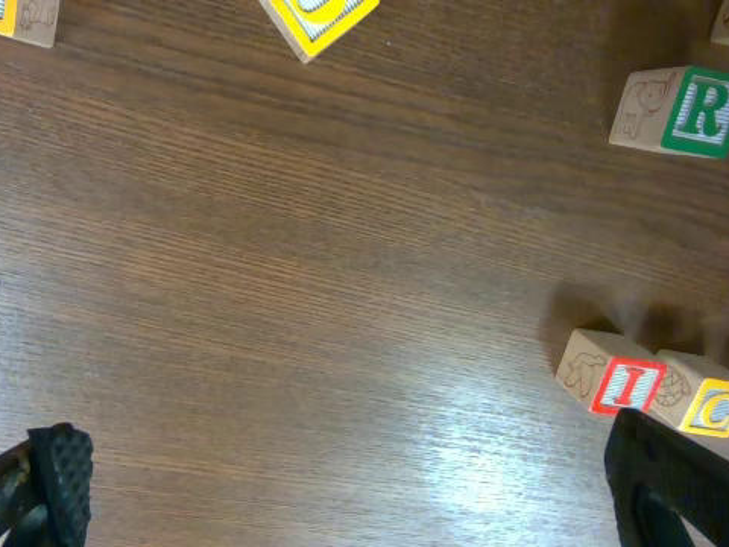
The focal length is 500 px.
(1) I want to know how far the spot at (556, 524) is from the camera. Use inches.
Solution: 11.7 in
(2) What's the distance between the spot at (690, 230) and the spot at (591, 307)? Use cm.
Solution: 5.9 cm
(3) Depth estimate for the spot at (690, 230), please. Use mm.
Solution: 246 mm
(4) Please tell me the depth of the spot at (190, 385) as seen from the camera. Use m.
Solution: 0.229 m
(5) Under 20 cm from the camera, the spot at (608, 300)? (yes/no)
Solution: no
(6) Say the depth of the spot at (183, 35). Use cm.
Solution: 18.3 cm
